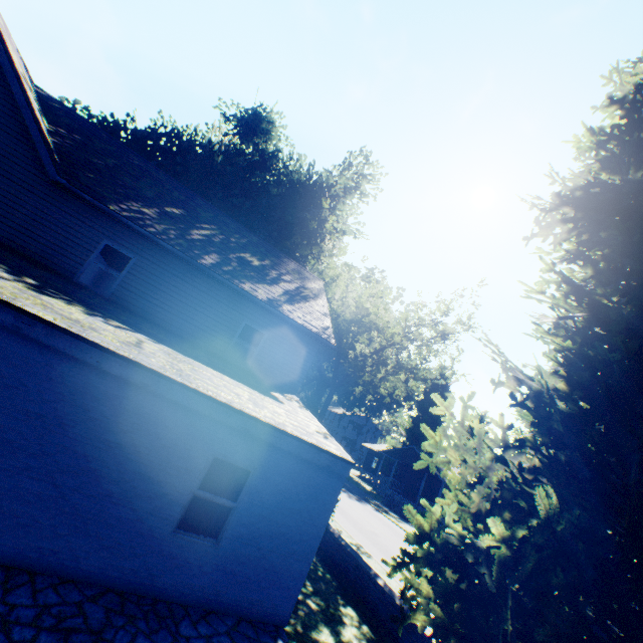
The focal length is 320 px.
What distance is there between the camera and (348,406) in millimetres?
51156

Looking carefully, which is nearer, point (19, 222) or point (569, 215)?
point (569, 215)

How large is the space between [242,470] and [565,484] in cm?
593

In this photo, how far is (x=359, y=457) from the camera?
66.6 metres

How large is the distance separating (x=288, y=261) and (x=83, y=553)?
14494 millimetres

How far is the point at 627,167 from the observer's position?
6.21 metres

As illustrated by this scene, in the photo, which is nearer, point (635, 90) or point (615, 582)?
point (615, 582)

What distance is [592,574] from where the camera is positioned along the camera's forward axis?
3.51m

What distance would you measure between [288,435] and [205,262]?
7117 mm

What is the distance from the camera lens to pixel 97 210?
10070 mm

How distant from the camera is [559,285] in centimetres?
648

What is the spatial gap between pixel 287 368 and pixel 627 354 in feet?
31.5

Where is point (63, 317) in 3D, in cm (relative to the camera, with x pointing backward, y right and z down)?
(-578, -463, -6)

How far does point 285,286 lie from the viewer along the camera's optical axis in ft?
47.5

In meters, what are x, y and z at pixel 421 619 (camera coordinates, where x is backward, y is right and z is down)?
(-4.36, 1.35, 4.04)

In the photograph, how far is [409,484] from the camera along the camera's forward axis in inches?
1673

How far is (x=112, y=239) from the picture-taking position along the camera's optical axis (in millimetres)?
10188

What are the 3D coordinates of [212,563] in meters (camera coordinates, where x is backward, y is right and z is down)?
(-6.12, -2.08, 4.60)

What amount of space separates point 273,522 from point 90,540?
3.19 meters

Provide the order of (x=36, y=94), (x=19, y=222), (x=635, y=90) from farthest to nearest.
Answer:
1. (x=36, y=94)
2. (x=19, y=222)
3. (x=635, y=90)

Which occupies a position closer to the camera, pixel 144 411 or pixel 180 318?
pixel 144 411

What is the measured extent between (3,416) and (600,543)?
8.49m

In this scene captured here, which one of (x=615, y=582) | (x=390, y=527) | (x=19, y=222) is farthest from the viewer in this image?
(x=390, y=527)
